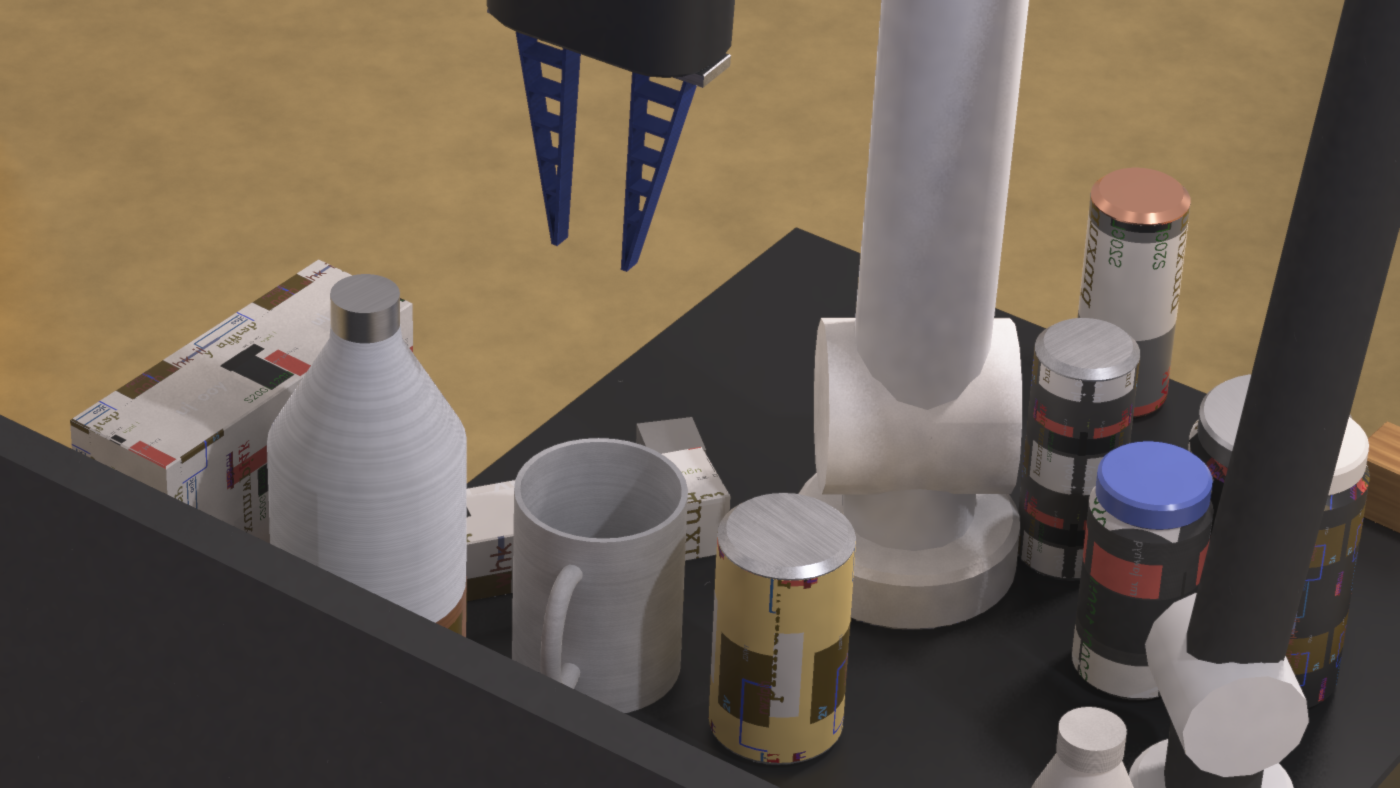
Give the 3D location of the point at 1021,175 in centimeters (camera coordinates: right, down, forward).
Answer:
(27.7, -18.8, 362.3)

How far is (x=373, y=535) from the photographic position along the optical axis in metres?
1.833

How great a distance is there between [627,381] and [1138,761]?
1.409ft

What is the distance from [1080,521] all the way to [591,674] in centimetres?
27.3

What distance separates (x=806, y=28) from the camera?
3.813m

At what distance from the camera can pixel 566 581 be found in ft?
6.579

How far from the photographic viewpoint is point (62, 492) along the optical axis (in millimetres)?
1615

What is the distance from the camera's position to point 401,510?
72.01 inches

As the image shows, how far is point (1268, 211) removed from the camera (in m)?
3.590

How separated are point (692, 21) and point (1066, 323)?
52.6cm

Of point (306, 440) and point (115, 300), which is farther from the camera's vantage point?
point (115, 300)

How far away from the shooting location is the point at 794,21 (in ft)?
12.542

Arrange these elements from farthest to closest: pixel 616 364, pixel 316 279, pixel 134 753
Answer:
pixel 616 364
pixel 316 279
pixel 134 753

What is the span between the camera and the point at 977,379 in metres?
2.080

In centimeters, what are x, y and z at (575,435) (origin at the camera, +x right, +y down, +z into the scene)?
(-6.7, 2.2, 226.1)

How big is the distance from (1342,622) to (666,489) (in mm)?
339

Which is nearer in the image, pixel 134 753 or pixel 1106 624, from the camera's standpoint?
pixel 134 753
